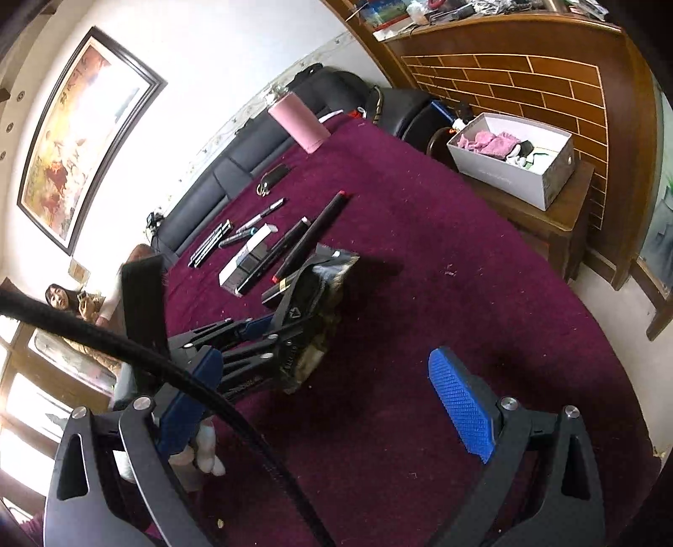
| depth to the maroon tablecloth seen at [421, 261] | 0.20 meters |
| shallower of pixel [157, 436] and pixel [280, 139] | pixel [157, 436] |
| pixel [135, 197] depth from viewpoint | 1.56 meters |
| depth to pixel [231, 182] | 1.44 meters |
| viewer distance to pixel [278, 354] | 0.17 meters |
